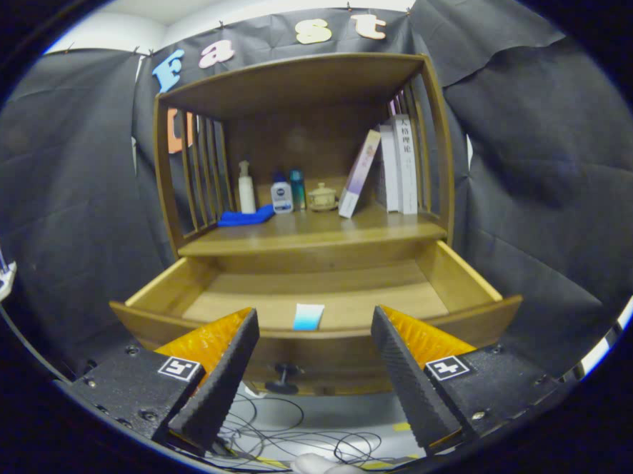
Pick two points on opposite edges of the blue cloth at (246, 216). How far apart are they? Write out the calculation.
Actual span ≈ 16.2 cm
Edges: (217, 222), (274, 212)
Apparent span = √((274 - 217)² + (222 - 212)²) = 58 px
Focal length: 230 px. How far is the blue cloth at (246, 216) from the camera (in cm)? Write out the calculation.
Depth = focal length × actual span / apparent span = 230 × 16.2 / 58 = 64.2 cm
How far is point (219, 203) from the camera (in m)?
0.630
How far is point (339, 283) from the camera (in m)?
0.438
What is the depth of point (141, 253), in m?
0.953
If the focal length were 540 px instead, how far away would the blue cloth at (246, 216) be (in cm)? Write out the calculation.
Depth = focal length × actual span / apparent span = 540 × 16.2 / 58 = 150.8 cm
